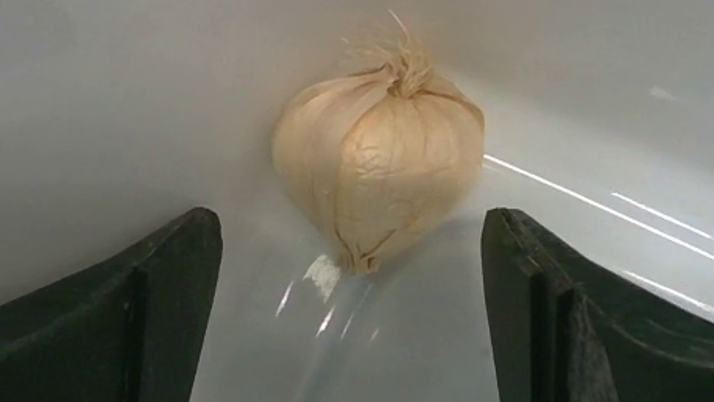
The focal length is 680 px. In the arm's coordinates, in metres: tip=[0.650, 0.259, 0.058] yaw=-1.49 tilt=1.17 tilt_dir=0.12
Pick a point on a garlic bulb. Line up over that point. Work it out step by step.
Garlic bulb: pixel (378, 144)
Where the gripper would land: (348, 222)
Error right in the picture ~ 0.007 m
Error up in the picture ~ 0.015 m
Picture right, in the arm's axes = (cos(yaw), sin(yaw)) = (cos(-1.49), sin(-1.49)) = (0.081, -0.997)
Picture up, in the arm's axes = (-sin(yaw), cos(yaw)) = (0.997, 0.081)
Move = error right * picture right + error up * picture up = 0.007 * (0.081, -0.997) + 0.015 * (0.997, 0.081) = (0.016, -0.006) m
New position = tip + move = (0.650, 0.259) + (0.016, -0.006) = (0.666, 0.253) m
Length of the move = sqrt(0.016**2 + (-0.006)**2) = 0.017 m
Lined up before moving (within 0.02 m)? 0.017 < 0.02, so yes
